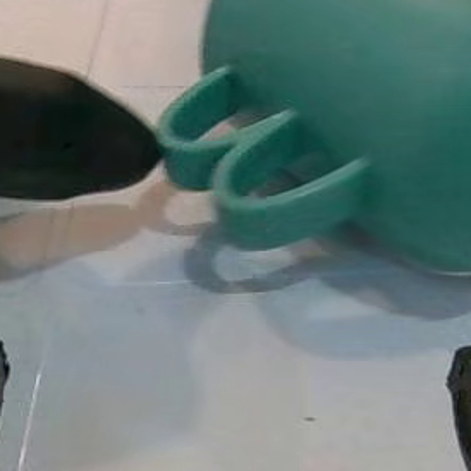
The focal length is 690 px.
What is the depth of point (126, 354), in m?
0.159
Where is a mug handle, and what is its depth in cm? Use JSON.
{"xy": [303, 212], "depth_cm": 15.3}
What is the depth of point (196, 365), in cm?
15.7
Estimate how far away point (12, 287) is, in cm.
17.3
